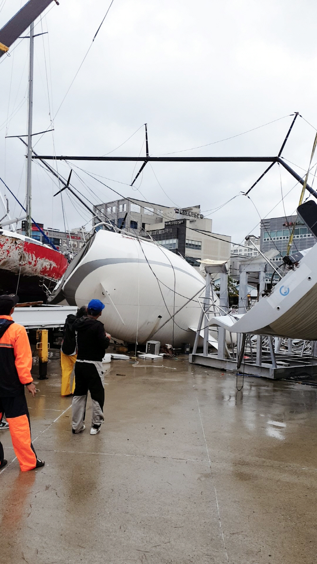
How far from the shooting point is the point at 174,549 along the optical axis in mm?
2508

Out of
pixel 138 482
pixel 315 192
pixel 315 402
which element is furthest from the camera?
pixel 315 192

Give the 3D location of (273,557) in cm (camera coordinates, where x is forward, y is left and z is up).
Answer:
(246, -72, -172)

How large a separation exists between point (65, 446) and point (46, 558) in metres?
1.88

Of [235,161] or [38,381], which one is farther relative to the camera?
[235,161]

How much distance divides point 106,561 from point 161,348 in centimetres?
1023

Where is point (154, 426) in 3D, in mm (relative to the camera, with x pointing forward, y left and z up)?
(5066, 58, -1860)

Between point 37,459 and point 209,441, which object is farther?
point 209,441

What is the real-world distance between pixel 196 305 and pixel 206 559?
420 inches

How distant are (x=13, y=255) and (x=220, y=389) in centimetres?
612

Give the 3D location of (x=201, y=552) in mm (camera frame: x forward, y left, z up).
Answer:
(2486, -271, -1712)

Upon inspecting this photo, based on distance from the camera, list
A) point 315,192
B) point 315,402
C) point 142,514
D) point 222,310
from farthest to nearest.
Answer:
point 222,310, point 315,192, point 315,402, point 142,514

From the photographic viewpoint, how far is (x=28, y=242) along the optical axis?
10477 mm

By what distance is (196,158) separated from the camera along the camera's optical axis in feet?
33.3

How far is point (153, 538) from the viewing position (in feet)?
8.57

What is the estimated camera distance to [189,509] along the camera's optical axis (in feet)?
9.89

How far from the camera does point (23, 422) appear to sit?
3.53 m

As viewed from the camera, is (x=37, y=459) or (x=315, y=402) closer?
(x=37, y=459)

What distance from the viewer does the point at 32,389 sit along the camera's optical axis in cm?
366

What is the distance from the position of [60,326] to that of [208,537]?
6269 millimetres

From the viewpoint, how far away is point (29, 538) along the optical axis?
256 cm

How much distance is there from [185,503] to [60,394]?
13.2 feet

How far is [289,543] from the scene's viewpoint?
261cm
